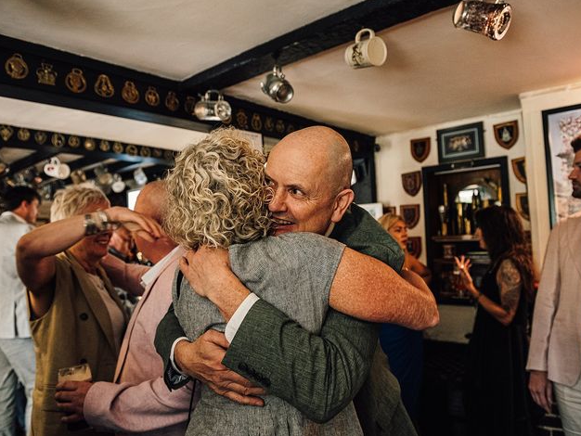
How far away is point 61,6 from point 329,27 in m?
1.48

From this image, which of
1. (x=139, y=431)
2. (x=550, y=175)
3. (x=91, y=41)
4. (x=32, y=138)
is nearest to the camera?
(x=139, y=431)

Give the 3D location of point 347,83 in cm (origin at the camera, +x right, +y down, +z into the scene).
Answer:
(48, -114, 388)

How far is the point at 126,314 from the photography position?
2174 millimetres

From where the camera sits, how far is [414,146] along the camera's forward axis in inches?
222

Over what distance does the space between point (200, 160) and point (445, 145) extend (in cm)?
481

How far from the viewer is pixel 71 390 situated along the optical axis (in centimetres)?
148

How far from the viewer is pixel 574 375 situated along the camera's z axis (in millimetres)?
2257

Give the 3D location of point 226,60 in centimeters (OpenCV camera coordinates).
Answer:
(-46, -115, 335)

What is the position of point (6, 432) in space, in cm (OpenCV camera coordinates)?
(-193, 146, 312)

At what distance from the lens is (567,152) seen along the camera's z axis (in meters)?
4.05

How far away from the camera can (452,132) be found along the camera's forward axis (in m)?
5.30

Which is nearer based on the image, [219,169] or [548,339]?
[219,169]

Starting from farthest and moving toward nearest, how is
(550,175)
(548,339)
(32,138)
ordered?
(32,138), (550,175), (548,339)

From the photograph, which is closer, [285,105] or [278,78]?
[278,78]

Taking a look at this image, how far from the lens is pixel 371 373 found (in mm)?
1292

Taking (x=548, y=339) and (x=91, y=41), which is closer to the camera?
(x=548, y=339)

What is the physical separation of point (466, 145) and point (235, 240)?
187 inches

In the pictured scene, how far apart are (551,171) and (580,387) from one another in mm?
2439

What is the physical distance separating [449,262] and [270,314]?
189 inches

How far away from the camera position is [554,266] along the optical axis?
7.95 ft

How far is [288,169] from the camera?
1080 millimetres

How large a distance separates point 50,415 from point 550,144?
4.29 m
